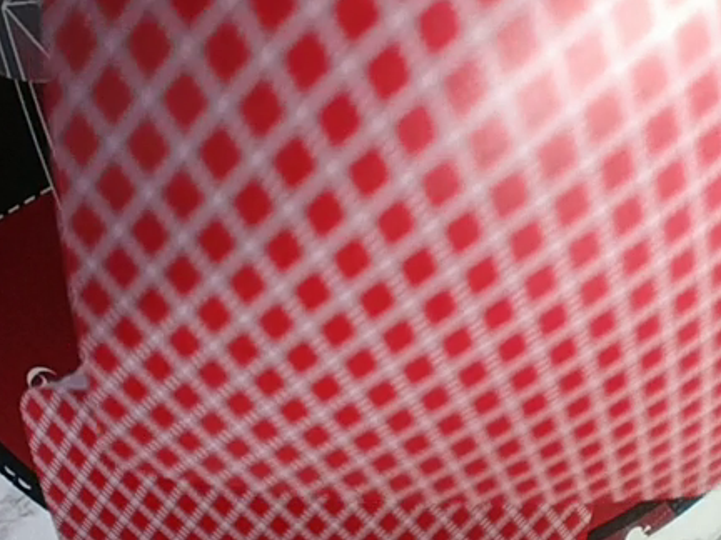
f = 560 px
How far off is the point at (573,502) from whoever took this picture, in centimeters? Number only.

5.7

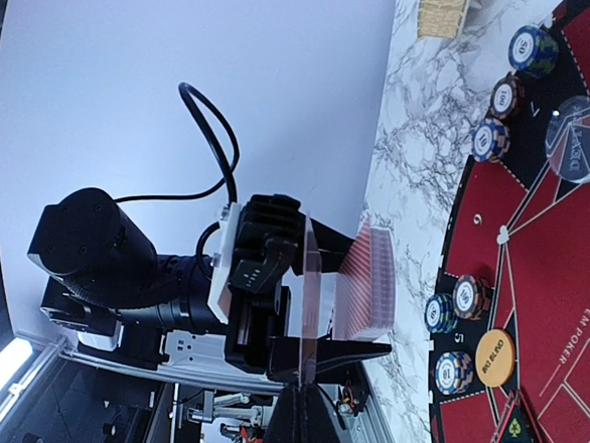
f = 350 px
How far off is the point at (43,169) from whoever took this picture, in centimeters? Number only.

67.4

